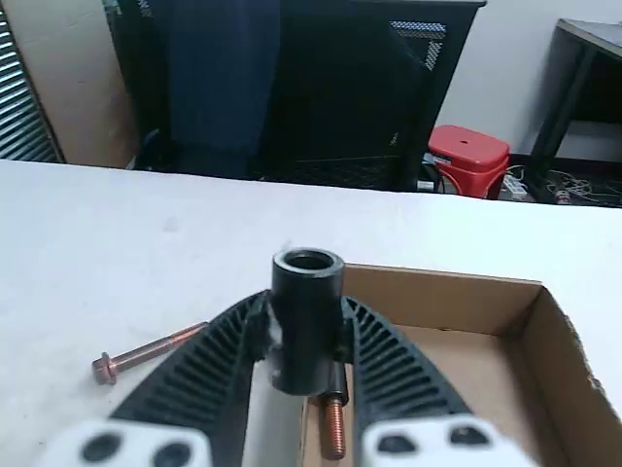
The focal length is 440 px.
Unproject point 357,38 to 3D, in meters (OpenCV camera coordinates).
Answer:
(0.042, -0.222, 0.501)

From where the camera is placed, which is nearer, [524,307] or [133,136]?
[524,307]

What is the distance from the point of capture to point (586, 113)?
1.530 m

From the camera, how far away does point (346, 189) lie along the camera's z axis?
46.5cm

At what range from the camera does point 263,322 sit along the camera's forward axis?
12.0cm

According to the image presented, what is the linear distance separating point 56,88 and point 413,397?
3.813 ft

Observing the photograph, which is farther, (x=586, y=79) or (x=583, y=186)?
(x=583, y=186)

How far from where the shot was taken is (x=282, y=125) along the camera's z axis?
588mm

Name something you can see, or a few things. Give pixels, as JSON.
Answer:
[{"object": "upright sleeve", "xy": [307, 269]}]

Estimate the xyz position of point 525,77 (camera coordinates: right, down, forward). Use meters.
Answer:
(0.734, -0.561, 1.579)

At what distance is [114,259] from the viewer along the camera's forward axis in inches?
13.92

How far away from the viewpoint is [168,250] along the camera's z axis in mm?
367

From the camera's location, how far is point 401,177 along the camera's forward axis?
689 mm

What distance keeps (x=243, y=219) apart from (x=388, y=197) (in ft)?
0.500

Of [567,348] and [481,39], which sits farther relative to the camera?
[481,39]

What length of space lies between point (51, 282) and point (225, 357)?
28.8 cm

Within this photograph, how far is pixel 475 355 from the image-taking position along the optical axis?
0.293 meters

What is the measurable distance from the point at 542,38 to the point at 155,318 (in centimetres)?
166.6
